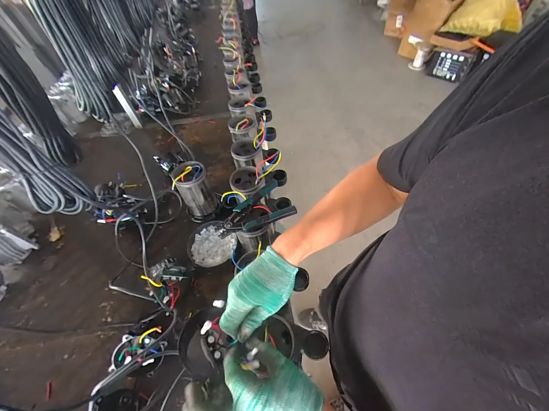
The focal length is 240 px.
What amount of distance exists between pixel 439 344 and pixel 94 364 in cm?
71.6

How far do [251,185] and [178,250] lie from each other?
313 mm

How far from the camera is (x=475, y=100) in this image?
21.9 cm

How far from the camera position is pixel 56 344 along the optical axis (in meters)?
0.582

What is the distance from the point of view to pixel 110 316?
1.997 feet

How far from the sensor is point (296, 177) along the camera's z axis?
1922 millimetres

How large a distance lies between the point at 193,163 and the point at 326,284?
1080 mm

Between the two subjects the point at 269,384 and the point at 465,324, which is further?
the point at 269,384

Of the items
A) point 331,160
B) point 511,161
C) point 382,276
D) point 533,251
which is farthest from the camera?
point 331,160

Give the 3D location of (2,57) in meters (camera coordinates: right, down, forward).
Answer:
(-0.391, -0.214, 0.338)

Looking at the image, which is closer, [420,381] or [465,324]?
[465,324]

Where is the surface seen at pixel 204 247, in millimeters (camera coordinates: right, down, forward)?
(-202, 123, 680)

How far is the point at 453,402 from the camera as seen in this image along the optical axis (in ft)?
0.646

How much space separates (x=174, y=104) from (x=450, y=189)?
1.223 metres

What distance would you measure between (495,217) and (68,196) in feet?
1.894

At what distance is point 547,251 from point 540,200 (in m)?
0.032

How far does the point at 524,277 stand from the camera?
0.149 m

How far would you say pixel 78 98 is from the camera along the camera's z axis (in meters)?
0.564

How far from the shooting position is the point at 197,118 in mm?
1133

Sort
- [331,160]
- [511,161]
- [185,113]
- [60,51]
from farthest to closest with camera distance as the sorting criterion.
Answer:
[331,160]
[185,113]
[60,51]
[511,161]

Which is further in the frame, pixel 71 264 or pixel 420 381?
pixel 71 264

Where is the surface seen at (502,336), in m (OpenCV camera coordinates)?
(0.157, 0.090, 0.162)

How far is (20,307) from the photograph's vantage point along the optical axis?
26.20 inches
